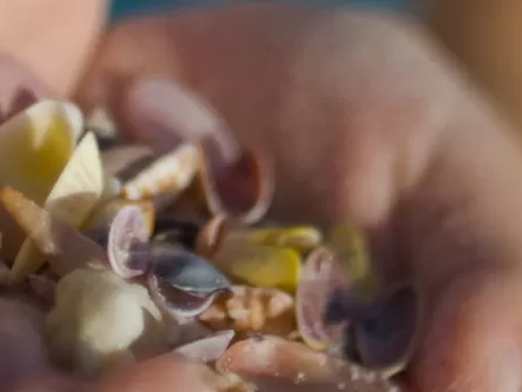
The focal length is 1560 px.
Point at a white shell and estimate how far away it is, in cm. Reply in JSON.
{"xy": [67, 200], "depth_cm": 24.2}
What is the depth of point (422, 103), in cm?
27.5
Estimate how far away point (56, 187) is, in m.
0.24
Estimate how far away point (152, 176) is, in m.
0.26
